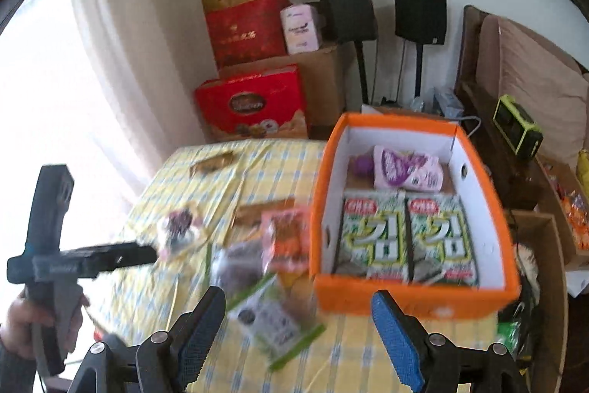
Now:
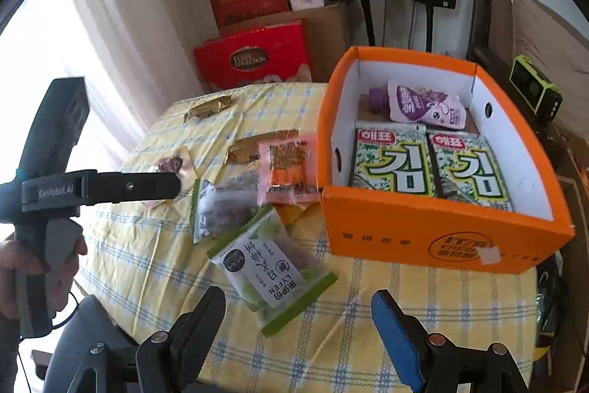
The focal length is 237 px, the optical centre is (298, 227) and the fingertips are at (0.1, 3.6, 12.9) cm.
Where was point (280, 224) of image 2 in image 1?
[281, 288]
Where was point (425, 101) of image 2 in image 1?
[406, 166]
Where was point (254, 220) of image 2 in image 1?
[260, 283]
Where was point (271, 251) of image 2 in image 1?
[275, 310]
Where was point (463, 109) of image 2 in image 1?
[440, 172]
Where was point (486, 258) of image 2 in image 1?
[446, 313]
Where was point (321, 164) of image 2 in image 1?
[313, 249]
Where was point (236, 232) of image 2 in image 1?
[247, 292]
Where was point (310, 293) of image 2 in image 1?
[305, 340]
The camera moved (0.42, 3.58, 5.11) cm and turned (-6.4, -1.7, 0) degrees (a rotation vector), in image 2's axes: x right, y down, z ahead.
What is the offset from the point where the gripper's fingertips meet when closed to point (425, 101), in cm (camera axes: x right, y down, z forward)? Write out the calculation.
In image 1: (406, 166)
Lens distortion: too large to triangulate
Depth by eye ≈ 22.4 cm
Right of the camera ≈ 15.2 cm
Down from the camera ≈ -15.1 cm
From the fingertips = (right, down, depth) - fingertips = (15.2, -15.1, 22.4) - (0.1, 3.6, 12.9) = (15.1, -18.7, 9.5) cm
Would the fingertips close on that exact spot? no
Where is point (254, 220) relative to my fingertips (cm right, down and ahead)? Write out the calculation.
In image 1: (260, 283)
Lens distortion: too large to triangulate
Depth by eye ≈ 18.4 cm
Right of the camera = (x - centre x) · depth / focal length = (254 - 298) · 18.4 / 237 = -3.4 cm
Down from the camera = (y - centre y) · depth / focal length = (220 - 227) · 18.4 / 237 = -0.5 cm
From the fingertips = (right, down, depth) - fingertips = (-3.4, -0.5, 18.4) - (0.1, 3.6, 12.9) = (-3.5, -4.1, 5.5) cm
Would the fingertips close on that exact spot? no
